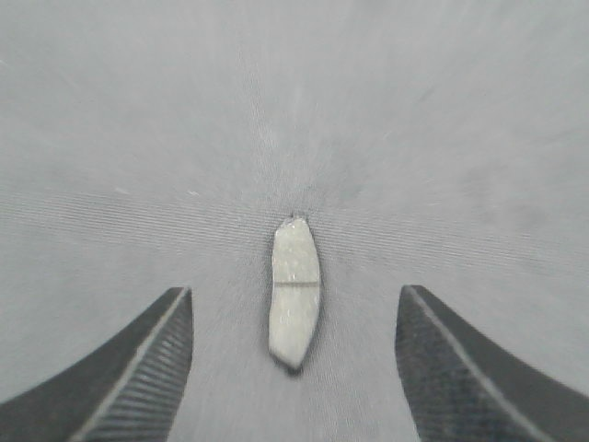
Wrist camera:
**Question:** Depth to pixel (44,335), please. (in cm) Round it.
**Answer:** 32 centimeters

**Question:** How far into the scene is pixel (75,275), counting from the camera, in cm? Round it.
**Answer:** 34 centimeters

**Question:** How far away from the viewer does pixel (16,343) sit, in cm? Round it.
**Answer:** 32 centimeters

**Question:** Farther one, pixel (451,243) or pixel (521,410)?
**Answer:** Pixel (451,243)

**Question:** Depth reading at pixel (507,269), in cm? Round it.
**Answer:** 33 centimeters

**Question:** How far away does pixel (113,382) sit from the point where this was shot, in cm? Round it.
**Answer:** 7 centimeters

